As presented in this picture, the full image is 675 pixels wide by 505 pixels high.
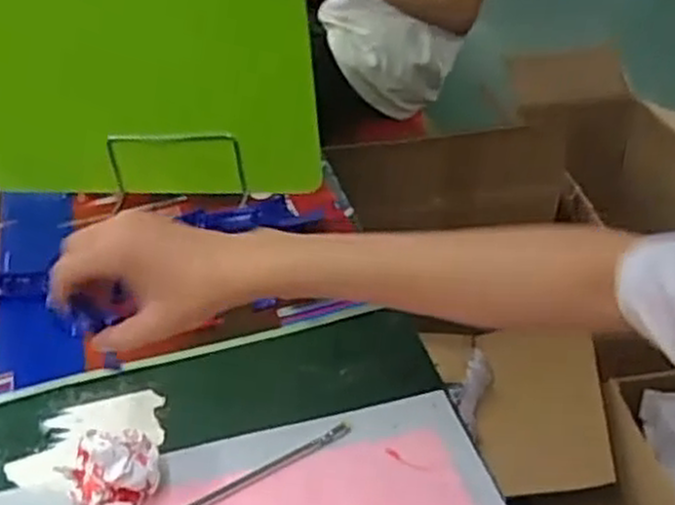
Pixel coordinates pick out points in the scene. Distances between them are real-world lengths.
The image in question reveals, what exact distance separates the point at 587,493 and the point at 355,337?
1.702 feet

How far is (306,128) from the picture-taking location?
3.252 ft

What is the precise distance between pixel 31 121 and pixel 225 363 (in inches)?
18.46

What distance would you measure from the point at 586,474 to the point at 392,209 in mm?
542

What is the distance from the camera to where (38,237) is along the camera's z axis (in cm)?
84.9

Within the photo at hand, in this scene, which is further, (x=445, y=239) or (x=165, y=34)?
(x=165, y=34)

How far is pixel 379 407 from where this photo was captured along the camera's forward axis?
608 mm

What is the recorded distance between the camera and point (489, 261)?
1.616 feet

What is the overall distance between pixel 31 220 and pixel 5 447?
358 mm

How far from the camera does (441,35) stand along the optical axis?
5.259ft

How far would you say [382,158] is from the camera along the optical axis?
1.294 metres

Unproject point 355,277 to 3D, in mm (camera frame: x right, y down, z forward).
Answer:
(11, 17, 500)

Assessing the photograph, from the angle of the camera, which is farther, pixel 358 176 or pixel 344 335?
pixel 358 176

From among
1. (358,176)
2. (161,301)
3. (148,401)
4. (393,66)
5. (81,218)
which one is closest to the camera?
(161,301)

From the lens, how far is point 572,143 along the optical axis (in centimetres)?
153.7

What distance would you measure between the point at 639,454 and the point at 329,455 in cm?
64.2

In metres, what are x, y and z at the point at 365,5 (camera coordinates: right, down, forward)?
(0.053, -0.489, 1.663)

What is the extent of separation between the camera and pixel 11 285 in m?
0.767

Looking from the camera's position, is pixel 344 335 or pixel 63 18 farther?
pixel 63 18

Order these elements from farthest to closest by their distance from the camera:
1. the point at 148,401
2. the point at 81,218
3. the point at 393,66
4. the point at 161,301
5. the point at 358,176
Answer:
1. the point at 393,66
2. the point at 358,176
3. the point at 81,218
4. the point at 148,401
5. the point at 161,301

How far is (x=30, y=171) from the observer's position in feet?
3.194

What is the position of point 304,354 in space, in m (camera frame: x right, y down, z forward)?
(-0.028, 0.088, 0.664)

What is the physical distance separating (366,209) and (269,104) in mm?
397
